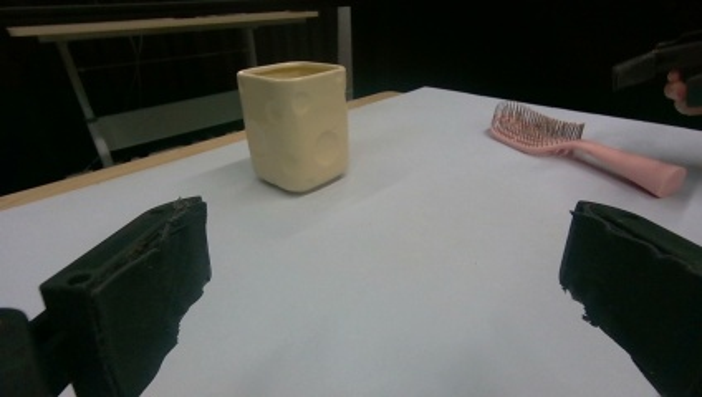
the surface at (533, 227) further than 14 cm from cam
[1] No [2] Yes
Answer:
2
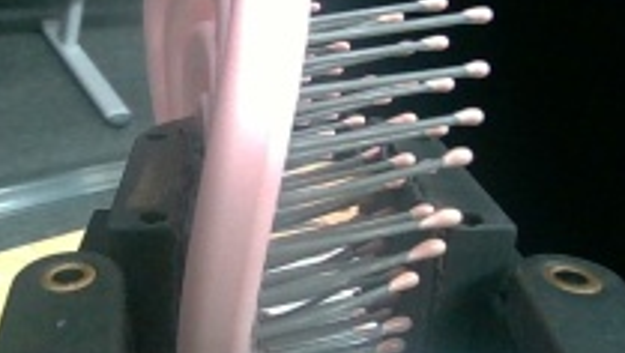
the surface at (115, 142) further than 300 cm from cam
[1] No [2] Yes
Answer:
1
